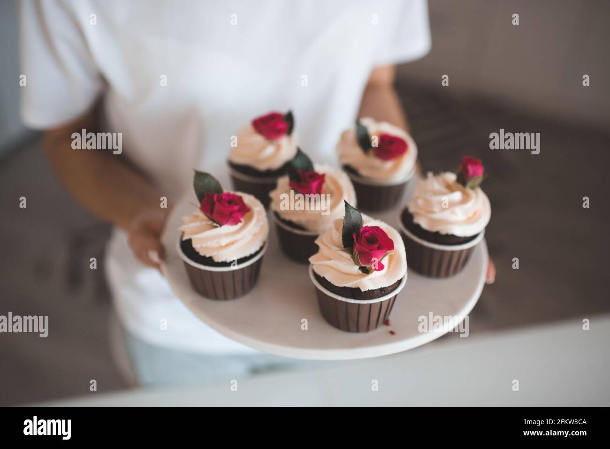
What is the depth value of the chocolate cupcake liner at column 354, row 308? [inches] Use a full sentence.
From the lens, the chocolate cupcake liner at column 354, row 308 is about 24.3 inches away.

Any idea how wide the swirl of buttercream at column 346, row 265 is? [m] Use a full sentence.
The swirl of buttercream at column 346, row 265 is roughly 0.074 meters across.

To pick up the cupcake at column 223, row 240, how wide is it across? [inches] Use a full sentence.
The cupcake at column 223, row 240 is approximately 2.8 inches in width.

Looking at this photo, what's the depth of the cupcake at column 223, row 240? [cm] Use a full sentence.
The cupcake at column 223, row 240 has a depth from the camera of 64.5 centimeters.

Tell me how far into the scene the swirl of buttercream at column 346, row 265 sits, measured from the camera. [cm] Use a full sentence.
Relative to the camera, the swirl of buttercream at column 346, row 265 sits at a depth of 61.6 centimeters.

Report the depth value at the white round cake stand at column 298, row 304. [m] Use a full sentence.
From the viewpoint of this photo, the white round cake stand at column 298, row 304 is 0.652 meters away.

